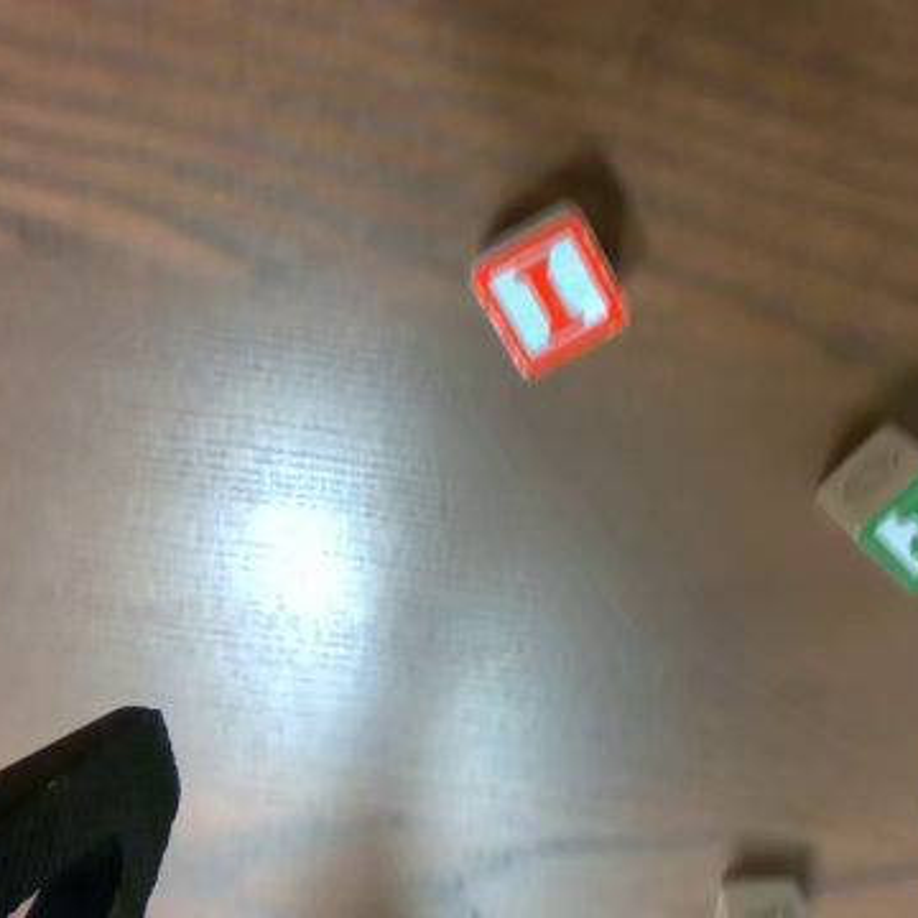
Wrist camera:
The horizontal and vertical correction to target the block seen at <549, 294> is 0 cm to the right and 2 cm up.
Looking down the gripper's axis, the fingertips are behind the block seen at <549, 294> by 13 cm.
